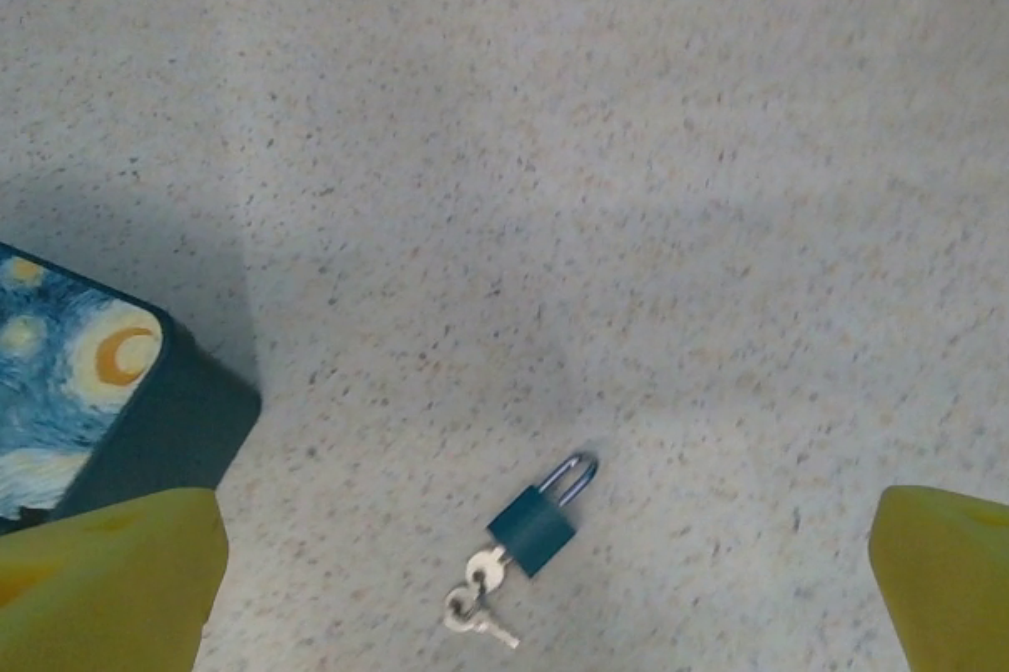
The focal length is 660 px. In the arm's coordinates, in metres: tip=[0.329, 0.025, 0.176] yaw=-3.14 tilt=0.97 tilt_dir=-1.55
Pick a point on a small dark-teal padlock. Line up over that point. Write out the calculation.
Small dark-teal padlock: at (537, 524)
Spot straight below the gripper: (556, 596)
Gap right in the image ≈ -0.006 m
Gap up in the image ≈ 0.023 m
Image right, in the arm's axes = (cos(yaw), sin(yaw)) = (cos(-3.14), sin(-3.14)) = (-1.000, -0.002)
Image up, in the arm's axes = (-sin(yaw), cos(yaw)) = (0.002, -1.000)
Move = gap right × image right + gap up × image up = -0.006 × (-1.000, -0.002) + 0.023 × (0.002, -1.000) = (0.006, -0.023) m
Target = tip + move = (0.329, 0.025) + (0.006, -0.023) = (0.335, 0.002) m
Length of the move = √(0.006² + (-0.023)²) = 0.024 m
Already lined up (within 0.02 m)? 0.024 ≥ 0.02, so no
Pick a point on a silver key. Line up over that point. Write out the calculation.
Silver key: at (486, 572)
Spot straight below the gripper: (556, 596)
Gap right in the image ≈ -0.026 m
Gap up in the image ≈ 0.008 m
Image right, in the arm's axes = (cos(yaw), sin(yaw)) = (cos(-3.14), sin(-3.14)) = (-1.000, -0.002)
Image up, in the arm's axes = (-sin(yaw), cos(yaw)) = (0.002, -1.000)
Move = gap right × image right + gap up × image up = -0.026 × (-1.000, -0.002) + 0.008 × (0.002, -1.000) = (0.026, -0.008) m
Target = tip + move = (0.329, 0.025) + (0.026, -0.008) = (0.355, 0.017) m
Length of the move = √(0.026² + (-0.008)²) = 0.027 m
Already lined up (within 0.02 m)? 0.027 ≥ 0.02, so no
